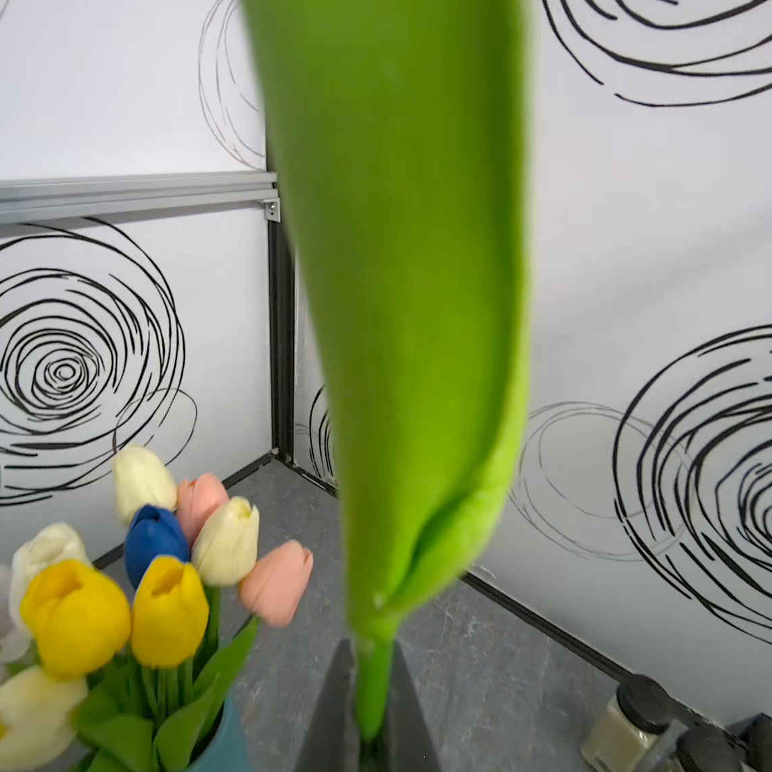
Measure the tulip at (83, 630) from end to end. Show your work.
True size ≈ 4.2 cm
Edge pixels: (56, 563), (98, 668)
Size in the image = √((98 - 56)² + (668 - 563)²) = 113 px
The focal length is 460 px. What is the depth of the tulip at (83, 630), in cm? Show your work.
Depth = focal length × true size / size in the image = 460 × 4.2 / 113 = 17.1 cm
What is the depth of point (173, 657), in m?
0.197
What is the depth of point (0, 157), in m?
0.403
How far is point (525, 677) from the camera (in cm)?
51.4
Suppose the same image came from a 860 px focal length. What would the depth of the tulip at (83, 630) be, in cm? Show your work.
Depth = focal length × true size / size in the image = 860 × 4.2 / 113 = 32.0 cm
